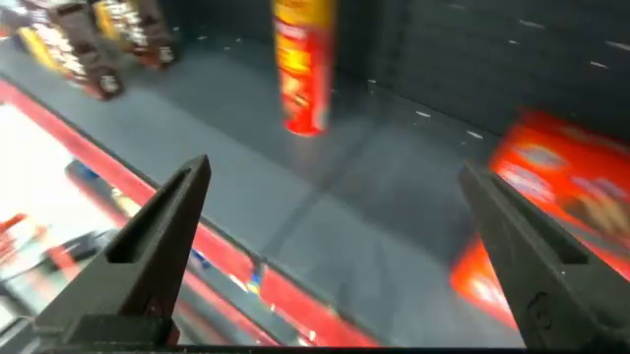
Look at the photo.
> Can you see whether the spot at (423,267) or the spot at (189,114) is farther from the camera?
the spot at (189,114)
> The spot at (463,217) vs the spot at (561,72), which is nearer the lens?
the spot at (561,72)
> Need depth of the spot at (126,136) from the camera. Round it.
about 45 centimeters
